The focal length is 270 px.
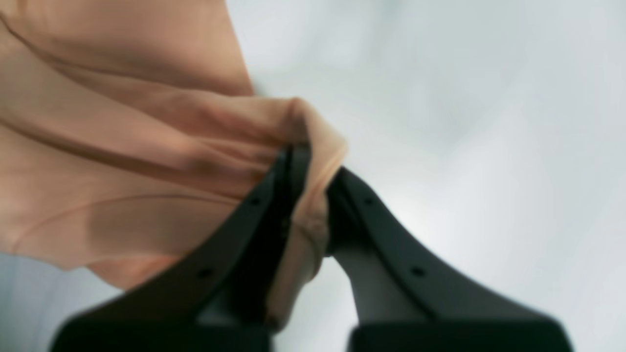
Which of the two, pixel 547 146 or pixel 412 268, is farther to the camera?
pixel 547 146

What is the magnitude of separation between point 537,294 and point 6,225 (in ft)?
1.091

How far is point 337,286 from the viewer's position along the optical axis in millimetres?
182

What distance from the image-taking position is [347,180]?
96mm

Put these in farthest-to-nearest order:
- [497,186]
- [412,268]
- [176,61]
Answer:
[497,186] → [176,61] → [412,268]

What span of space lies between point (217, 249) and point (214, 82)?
101 millimetres

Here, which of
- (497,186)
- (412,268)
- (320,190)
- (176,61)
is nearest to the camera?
(412,268)

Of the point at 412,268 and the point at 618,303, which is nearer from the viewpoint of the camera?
the point at 412,268

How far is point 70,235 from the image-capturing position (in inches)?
5.32

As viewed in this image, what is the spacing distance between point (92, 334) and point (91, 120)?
0.129 metres

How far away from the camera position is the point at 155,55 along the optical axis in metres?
0.131

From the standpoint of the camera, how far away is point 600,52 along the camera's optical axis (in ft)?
0.606

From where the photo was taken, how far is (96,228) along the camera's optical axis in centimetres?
13.5

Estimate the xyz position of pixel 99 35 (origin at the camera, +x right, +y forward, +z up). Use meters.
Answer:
(-0.102, 0.126, 0.067)

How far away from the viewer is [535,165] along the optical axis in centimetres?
18.7

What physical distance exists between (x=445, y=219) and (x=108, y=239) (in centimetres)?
20.2

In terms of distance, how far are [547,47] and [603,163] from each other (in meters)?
0.093

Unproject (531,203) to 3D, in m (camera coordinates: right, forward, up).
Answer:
(0.154, 0.189, -0.019)

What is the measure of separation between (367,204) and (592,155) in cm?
21.3

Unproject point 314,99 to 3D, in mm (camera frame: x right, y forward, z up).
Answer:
(0, 171, 49)

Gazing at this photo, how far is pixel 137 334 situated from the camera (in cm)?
3.7

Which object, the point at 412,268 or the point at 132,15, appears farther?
the point at 132,15

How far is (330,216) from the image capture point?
0.319 feet
